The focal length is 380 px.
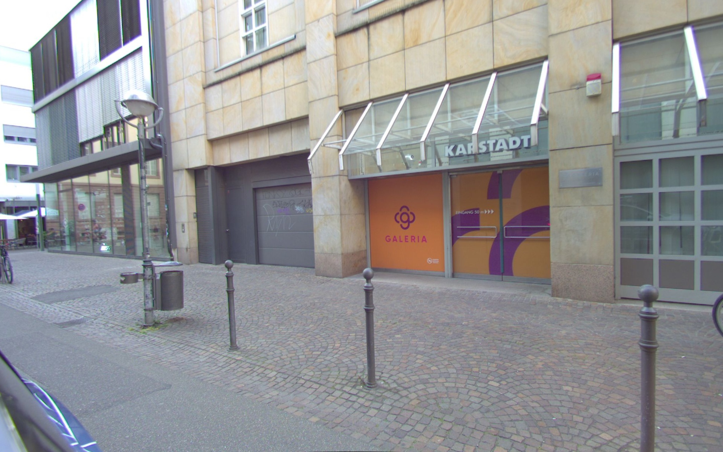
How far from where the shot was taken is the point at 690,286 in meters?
5.41

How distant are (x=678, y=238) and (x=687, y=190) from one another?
0.70 metres

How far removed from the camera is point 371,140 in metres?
8.04

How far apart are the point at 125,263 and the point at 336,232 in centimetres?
966

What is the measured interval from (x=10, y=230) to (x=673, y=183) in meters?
37.8

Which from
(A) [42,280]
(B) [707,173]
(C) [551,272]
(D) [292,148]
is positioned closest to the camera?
(B) [707,173]

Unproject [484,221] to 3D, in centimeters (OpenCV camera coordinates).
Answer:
(266, -7, 781)

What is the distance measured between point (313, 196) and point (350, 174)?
1.72 metres

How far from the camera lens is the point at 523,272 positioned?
740cm

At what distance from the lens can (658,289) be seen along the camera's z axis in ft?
18.5

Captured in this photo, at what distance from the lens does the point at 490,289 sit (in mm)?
7002

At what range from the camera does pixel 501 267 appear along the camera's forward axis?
7641 millimetres

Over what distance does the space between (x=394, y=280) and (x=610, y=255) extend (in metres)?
4.20

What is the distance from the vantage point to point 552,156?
609cm

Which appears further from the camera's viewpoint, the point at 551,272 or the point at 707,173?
the point at 551,272

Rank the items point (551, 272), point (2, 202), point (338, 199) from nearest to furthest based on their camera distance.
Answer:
point (551, 272) → point (338, 199) → point (2, 202)

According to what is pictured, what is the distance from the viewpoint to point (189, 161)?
1216cm

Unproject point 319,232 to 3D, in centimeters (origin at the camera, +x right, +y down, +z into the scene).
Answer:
(-87, 17, 906)

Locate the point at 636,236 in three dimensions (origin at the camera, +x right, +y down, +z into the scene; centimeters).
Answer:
(439, 18, 589)

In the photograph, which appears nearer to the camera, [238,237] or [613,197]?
[613,197]

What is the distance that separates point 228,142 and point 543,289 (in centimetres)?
926

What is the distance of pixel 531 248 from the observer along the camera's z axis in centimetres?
732

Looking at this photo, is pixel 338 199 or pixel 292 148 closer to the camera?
pixel 338 199
